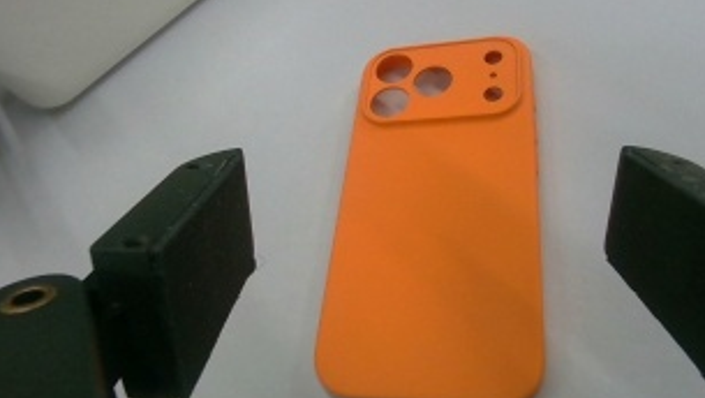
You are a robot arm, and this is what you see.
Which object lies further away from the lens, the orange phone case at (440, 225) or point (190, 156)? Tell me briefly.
Probably point (190, 156).
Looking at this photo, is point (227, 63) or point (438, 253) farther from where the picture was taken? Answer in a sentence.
Point (227, 63) is further away.
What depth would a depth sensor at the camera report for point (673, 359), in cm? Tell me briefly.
Estimated at 14.4 cm.
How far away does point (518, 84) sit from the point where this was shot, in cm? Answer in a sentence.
It's about 19.5 cm away.
